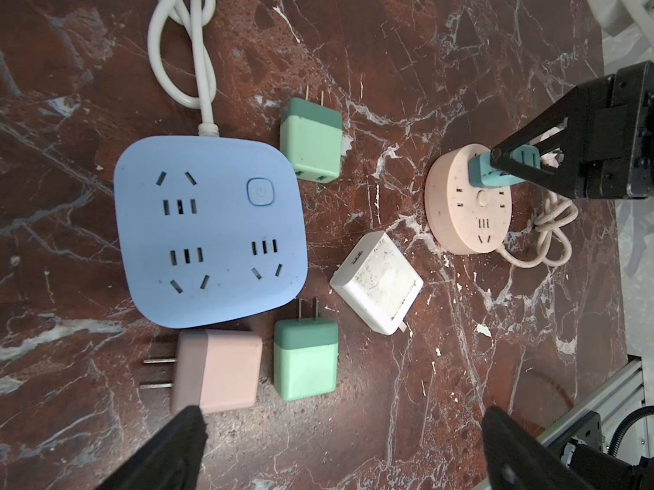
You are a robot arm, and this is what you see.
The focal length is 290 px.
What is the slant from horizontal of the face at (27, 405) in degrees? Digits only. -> 0
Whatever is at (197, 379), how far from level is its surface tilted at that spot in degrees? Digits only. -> 1
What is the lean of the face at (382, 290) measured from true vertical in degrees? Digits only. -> 88
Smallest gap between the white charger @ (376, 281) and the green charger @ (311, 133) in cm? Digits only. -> 5
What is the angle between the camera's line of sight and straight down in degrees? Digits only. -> 27
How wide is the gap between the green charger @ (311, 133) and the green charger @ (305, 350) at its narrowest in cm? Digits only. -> 8
